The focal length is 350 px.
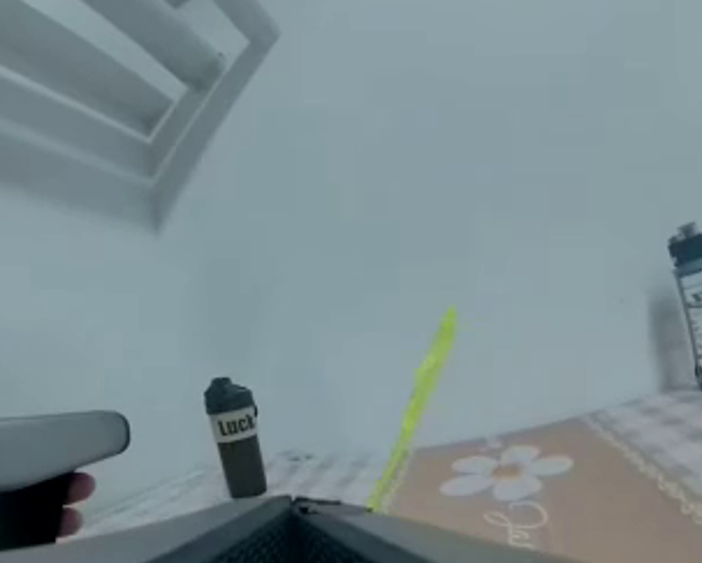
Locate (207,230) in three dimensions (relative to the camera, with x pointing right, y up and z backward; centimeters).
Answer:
(-37.5, 14.2, -87.8)

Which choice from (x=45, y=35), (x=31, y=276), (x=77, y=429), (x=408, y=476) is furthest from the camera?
(x=45, y=35)

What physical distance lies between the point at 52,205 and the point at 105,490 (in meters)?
0.677

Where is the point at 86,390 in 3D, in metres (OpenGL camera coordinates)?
(-0.567, -0.226, -0.600)

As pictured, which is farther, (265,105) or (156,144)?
(156,144)

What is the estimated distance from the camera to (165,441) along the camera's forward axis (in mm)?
736

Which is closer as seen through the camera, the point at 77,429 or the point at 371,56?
the point at 77,429

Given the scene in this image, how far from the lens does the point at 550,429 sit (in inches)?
21.20

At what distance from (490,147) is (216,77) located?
813mm

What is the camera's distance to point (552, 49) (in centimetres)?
67.9

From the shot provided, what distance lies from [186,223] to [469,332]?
0.767 metres

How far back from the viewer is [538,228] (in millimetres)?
641

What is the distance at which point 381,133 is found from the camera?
2.517ft

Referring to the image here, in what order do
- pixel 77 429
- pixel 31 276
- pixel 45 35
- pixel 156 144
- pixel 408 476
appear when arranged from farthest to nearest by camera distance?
1. pixel 156 144
2. pixel 45 35
3. pixel 31 276
4. pixel 408 476
5. pixel 77 429

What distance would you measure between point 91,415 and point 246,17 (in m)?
1.057

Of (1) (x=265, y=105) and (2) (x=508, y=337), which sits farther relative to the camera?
(1) (x=265, y=105)

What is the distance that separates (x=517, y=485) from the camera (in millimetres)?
372

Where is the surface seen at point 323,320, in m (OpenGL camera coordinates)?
(-0.058, -0.083, -0.740)

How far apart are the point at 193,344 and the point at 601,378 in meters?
0.908

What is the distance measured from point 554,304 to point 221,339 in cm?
72.8

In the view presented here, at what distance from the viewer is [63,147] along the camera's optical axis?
28.42 inches

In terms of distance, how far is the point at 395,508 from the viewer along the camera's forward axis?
391 millimetres

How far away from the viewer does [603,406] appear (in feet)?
1.823
